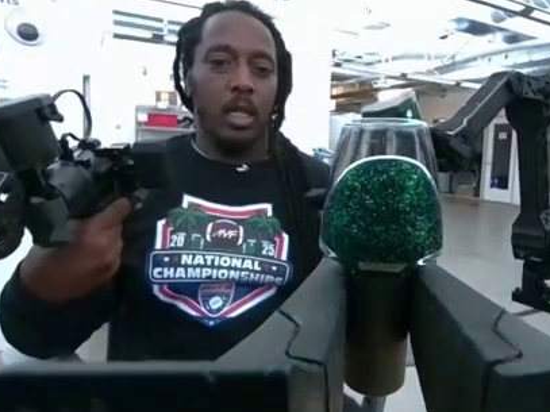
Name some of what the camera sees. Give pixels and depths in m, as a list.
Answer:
- person [214,243]: 0.648 m
- green glitter nail polish bottle [381,211]: 0.085 m

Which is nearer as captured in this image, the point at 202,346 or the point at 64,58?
the point at 202,346

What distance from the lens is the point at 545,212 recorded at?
715 mm

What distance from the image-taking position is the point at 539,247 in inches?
28.50

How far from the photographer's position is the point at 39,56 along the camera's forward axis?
162.8cm

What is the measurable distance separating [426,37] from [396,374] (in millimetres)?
5529

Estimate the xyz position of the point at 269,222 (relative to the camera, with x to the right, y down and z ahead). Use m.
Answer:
(-0.006, 0.024, 0.675)

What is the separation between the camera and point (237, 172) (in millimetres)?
687

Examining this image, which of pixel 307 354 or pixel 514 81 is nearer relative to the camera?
pixel 307 354

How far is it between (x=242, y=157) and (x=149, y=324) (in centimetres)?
27.7

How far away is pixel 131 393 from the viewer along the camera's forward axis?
0.124ft

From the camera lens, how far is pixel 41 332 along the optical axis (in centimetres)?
53.3

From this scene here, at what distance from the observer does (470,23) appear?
4.664 m

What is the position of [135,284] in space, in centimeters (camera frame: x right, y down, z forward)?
(-19.0, 10.8, 63.6)

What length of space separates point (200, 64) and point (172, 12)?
161.38 inches

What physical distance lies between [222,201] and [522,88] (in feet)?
1.699

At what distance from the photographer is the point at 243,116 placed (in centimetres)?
66.5

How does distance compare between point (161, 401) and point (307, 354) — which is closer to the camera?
point (161, 401)
